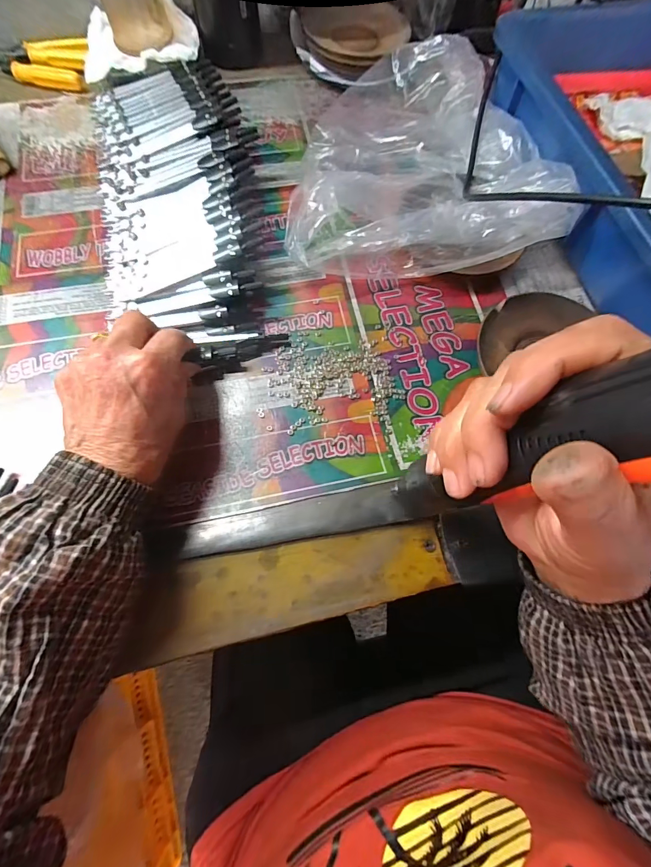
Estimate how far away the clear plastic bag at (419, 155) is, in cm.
35.3
